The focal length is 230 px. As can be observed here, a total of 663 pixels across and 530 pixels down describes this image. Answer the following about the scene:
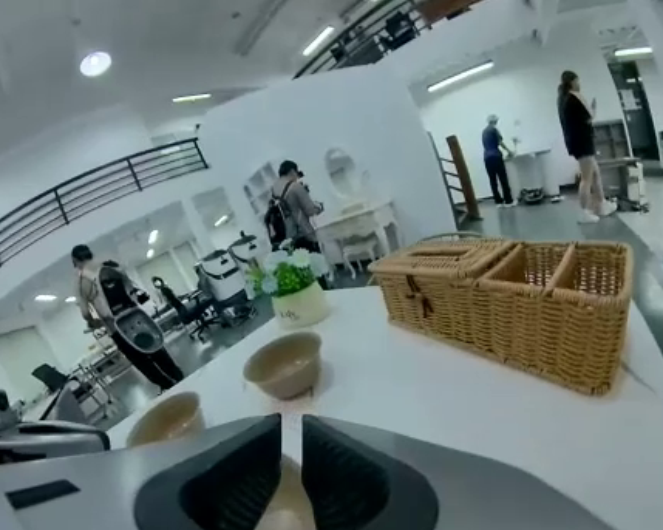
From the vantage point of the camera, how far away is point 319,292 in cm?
49.8

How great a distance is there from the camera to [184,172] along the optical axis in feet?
13.331

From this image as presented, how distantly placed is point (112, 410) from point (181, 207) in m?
3.701

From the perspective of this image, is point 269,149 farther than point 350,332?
Yes

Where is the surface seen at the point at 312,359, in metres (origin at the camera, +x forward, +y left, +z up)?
(0.262, 0.020, -0.112)

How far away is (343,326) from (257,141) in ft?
12.058

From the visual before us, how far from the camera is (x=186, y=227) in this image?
4.019m

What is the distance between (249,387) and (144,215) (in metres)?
4.651

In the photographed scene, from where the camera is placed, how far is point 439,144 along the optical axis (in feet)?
12.565

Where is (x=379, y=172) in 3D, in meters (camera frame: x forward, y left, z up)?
(2.542, -0.532, 1.014)

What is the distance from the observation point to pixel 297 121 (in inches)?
110.44

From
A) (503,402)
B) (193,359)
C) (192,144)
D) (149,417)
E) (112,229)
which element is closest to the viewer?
(503,402)

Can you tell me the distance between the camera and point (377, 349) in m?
0.313

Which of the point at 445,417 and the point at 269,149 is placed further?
the point at 269,149

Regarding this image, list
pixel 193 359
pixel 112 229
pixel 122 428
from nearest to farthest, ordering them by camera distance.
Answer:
pixel 122 428
pixel 193 359
pixel 112 229

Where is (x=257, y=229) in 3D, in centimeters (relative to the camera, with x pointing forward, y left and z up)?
(401.1, 129.5, 65.5)

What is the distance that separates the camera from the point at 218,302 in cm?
342.8

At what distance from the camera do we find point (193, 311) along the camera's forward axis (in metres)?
3.109

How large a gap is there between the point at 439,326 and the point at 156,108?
20.496 ft

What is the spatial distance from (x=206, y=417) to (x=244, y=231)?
169.29 inches

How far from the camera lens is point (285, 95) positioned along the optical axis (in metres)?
2.750

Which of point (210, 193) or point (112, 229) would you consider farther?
point (210, 193)

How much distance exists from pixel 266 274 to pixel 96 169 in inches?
200.38
